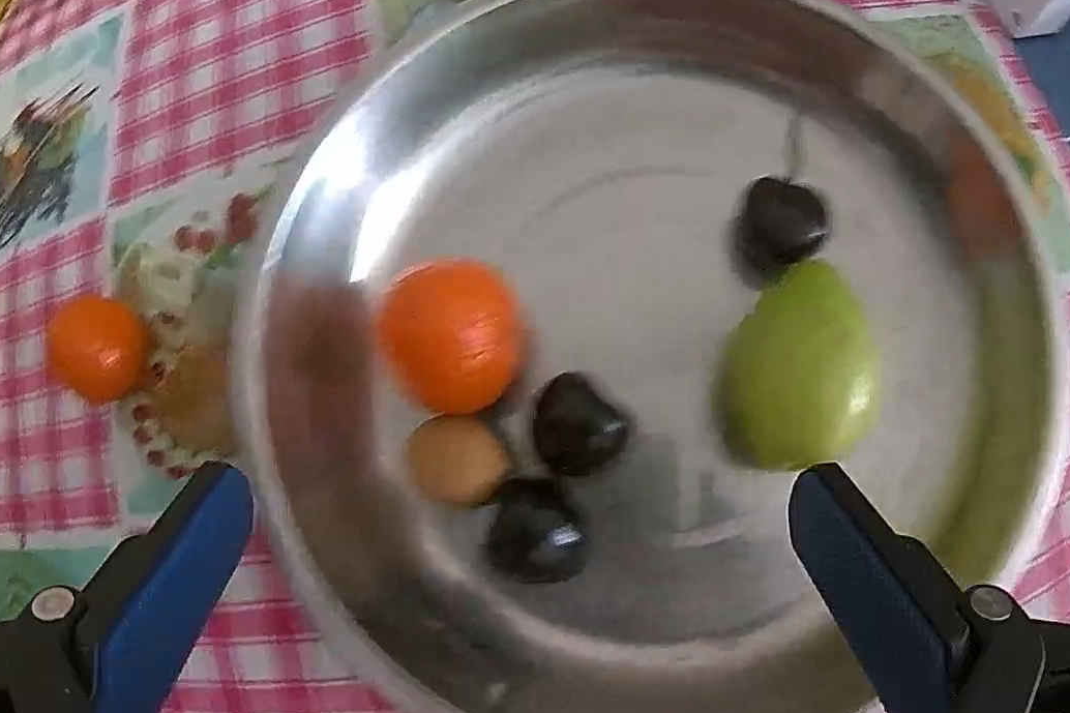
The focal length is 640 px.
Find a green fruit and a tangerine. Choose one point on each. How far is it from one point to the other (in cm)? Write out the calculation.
Green fruit: at (804, 366), depth ≈ 13.9 cm
Tangerine: at (447, 324), depth ≈ 15.1 cm
Gap in the image plane ≈ 8.5 cm
Depth gap = 15.1 − 13.9 = 1.2 cm
Total distance = √(gap in the image plane² + depth gap²) = √(8.5² + 1.2²) = 8.6 cm
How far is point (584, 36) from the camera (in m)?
0.194
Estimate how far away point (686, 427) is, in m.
0.171
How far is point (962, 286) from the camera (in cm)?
16.1
